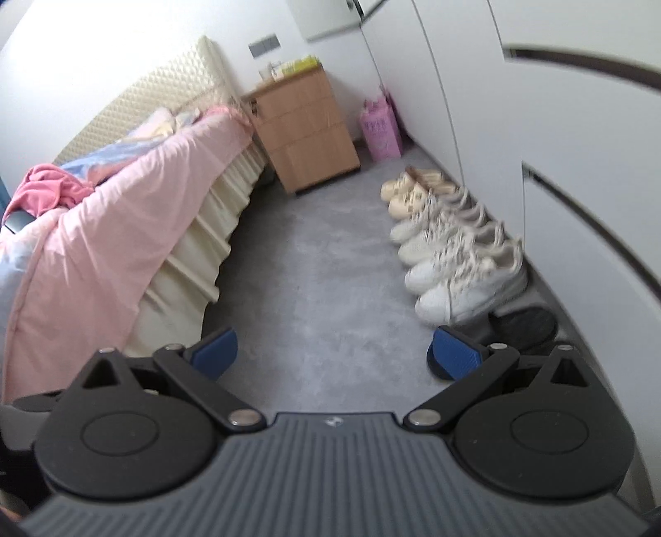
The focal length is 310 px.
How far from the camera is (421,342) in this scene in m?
0.654

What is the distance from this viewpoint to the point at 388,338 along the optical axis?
0.696 meters

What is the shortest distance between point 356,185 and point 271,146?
0.446 m

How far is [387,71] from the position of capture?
4.289 ft

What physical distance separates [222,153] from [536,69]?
116.9 centimetres

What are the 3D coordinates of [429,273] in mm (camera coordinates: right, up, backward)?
(221, -30, -719)

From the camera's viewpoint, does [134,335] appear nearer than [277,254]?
Yes

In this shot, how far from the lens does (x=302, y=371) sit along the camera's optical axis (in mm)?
709

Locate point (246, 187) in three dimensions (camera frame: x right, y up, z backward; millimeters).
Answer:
(-398, 326, -1307)

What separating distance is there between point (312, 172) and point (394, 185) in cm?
50.4

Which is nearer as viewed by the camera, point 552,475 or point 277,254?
point 552,475

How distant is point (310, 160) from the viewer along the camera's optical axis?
1436 mm

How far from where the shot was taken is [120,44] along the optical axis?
1.264 metres

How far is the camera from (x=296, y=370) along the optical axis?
716 mm

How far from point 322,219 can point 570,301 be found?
99.3cm

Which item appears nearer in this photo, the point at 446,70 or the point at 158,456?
the point at 158,456

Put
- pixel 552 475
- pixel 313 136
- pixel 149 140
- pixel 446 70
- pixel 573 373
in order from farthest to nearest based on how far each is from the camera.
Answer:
pixel 313 136
pixel 149 140
pixel 446 70
pixel 573 373
pixel 552 475

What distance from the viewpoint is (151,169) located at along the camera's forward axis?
0.748m

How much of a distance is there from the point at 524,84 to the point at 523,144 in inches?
4.69

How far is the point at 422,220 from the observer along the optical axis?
0.887m

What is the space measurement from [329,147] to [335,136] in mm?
62

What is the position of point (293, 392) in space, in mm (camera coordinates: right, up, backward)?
(-98, -304, -664)

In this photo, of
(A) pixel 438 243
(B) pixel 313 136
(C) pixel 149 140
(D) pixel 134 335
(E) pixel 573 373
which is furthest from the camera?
(B) pixel 313 136
